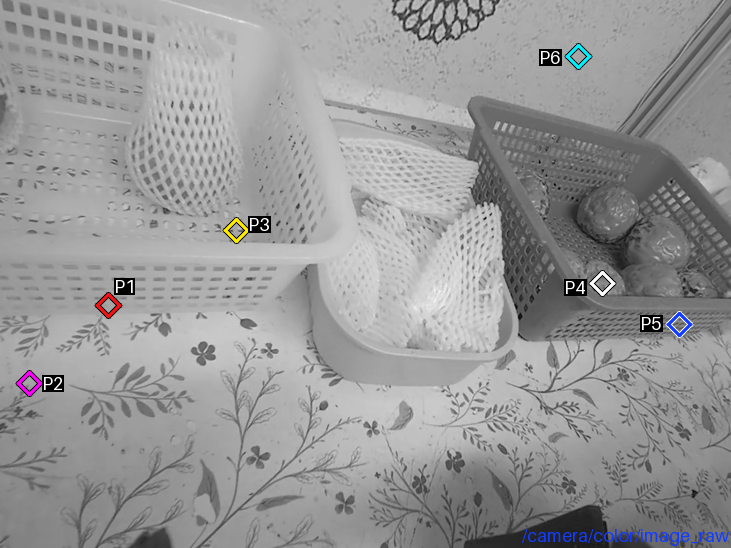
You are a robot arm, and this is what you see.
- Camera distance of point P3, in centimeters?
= 39.7
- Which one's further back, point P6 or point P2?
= point P6
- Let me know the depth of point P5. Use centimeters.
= 47.0
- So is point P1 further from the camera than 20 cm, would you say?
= Yep
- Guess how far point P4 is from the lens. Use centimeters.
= 44.0
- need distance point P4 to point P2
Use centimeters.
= 46.1
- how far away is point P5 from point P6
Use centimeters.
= 40.8
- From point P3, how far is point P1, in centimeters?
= 12.4
